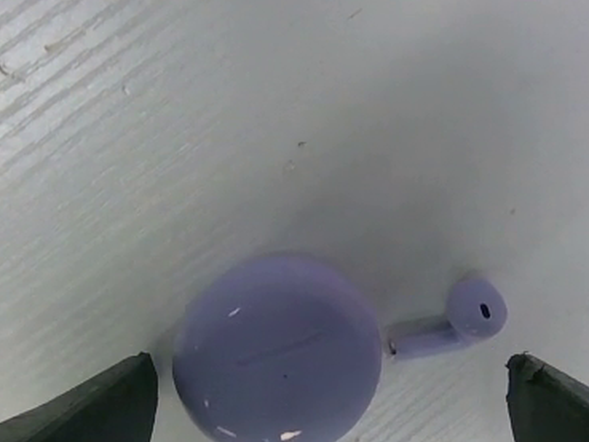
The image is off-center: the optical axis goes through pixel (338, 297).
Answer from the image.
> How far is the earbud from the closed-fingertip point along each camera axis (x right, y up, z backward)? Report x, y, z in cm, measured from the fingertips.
(3.1, 1.1, -1.0)
